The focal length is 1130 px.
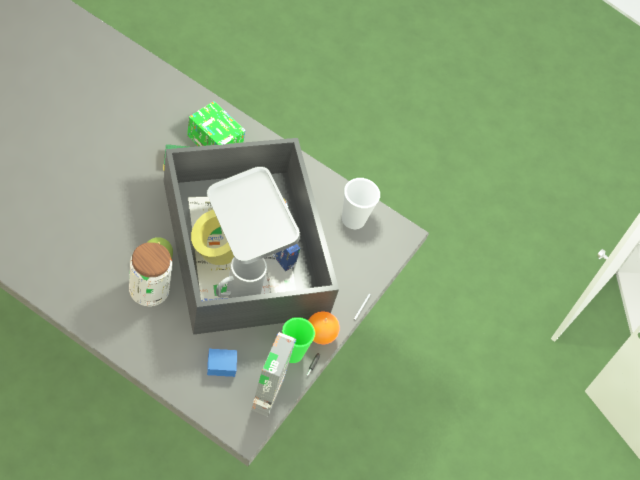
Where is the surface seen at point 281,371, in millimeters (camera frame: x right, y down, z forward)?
(-73, 251, 2154)

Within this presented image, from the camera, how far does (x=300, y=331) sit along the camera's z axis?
2362 millimetres

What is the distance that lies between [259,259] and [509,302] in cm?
115.0

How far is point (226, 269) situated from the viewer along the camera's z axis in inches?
97.42

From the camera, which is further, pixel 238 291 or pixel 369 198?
pixel 369 198

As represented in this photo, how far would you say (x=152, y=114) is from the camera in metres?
2.676

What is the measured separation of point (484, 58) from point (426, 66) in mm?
213

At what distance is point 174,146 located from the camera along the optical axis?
260.1 centimetres

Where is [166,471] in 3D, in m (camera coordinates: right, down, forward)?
(-0.386, 0.582, 2.835)

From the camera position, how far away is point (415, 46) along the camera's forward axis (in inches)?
148.28

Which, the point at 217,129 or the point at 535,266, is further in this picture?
the point at 535,266

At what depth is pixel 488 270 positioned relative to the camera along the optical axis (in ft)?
10.904

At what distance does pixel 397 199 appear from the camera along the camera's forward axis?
3.411 m

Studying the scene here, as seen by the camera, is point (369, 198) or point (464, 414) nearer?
point (369, 198)

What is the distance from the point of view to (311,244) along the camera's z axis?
2.494 m

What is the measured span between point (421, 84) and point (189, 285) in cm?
157.7

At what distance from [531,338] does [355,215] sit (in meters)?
0.928
